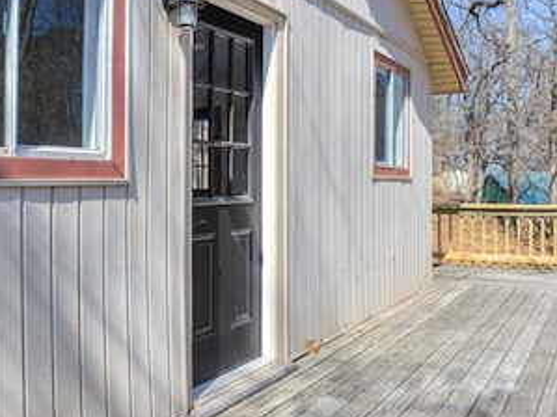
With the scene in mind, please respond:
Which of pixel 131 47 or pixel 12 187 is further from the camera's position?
pixel 131 47

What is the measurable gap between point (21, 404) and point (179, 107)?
1.46 meters

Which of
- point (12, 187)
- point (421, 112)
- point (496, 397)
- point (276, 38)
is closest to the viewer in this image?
point (12, 187)

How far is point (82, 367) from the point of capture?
2567mm

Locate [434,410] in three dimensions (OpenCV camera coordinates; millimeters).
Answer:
(783, 1005, 3174)

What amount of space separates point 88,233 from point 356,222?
9.55 ft

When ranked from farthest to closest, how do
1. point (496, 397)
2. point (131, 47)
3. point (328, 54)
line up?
point (328, 54) > point (496, 397) > point (131, 47)

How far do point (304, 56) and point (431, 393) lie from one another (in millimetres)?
2286

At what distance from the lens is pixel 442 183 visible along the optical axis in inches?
798

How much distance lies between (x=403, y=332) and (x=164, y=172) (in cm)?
266

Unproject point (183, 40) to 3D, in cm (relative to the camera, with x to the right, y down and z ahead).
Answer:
(-45, -80, 309)

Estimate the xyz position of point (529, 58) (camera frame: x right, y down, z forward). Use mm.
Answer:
(5927, -3531, 14753)

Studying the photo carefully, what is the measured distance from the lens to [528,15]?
14.6 m

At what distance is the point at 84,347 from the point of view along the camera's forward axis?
258 cm

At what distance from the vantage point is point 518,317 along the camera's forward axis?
530 cm

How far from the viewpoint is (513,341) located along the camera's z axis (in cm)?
452

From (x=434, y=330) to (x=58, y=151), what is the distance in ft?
11.1

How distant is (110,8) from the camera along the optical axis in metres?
2.67

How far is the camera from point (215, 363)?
357 cm

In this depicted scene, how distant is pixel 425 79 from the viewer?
7.08 metres

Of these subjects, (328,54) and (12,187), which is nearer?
(12,187)

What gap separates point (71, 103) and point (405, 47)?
4.46 meters

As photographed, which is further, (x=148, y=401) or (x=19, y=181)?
(x=148, y=401)
